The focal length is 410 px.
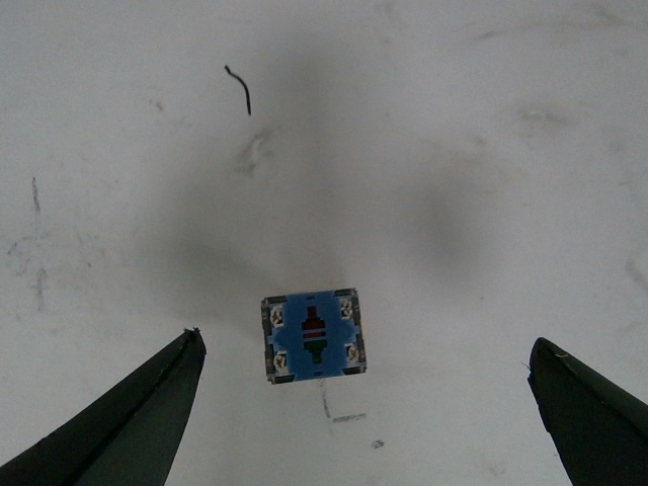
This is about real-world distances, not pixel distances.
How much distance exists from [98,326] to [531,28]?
0.309m

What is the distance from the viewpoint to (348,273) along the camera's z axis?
0.708 feet

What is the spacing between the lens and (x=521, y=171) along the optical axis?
0.771 ft

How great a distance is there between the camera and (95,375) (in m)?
0.198

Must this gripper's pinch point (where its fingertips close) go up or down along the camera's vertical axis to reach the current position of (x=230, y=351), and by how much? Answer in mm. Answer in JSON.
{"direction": "down", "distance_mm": 31}

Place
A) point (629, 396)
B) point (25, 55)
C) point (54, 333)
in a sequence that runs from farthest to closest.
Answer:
point (25, 55)
point (54, 333)
point (629, 396)

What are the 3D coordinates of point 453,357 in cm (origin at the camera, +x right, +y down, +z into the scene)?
(6.8, 5.7, 21.1)

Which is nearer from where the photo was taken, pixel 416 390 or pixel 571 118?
pixel 416 390

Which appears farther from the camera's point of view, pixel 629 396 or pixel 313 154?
pixel 313 154

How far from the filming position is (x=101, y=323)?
0.667 ft

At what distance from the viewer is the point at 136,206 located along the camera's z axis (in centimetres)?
21.6

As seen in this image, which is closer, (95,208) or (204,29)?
(95,208)

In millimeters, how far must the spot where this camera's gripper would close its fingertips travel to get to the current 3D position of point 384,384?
117

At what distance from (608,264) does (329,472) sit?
0.190 m

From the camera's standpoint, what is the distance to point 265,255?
8.47 inches

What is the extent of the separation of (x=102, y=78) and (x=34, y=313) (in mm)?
135

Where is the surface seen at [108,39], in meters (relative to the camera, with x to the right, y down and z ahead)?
(-0.126, -0.123, 0.235)

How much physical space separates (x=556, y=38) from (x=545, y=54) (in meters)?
0.014

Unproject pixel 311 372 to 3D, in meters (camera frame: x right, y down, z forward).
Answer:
(-0.004, 0.041, 0.136)

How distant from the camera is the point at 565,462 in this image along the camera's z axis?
0.289 feet

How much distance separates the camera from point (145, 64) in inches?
9.19

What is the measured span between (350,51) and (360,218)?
0.105 meters

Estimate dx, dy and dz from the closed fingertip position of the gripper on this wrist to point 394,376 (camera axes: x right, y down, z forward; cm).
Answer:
(2.7, 4.4, 10.5)

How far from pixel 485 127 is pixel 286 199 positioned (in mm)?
127

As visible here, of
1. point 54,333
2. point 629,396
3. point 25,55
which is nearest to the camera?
point 629,396

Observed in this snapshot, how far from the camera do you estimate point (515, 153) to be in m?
0.237

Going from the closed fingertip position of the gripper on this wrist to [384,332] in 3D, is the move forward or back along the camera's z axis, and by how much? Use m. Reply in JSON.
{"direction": "forward", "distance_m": 0.109}
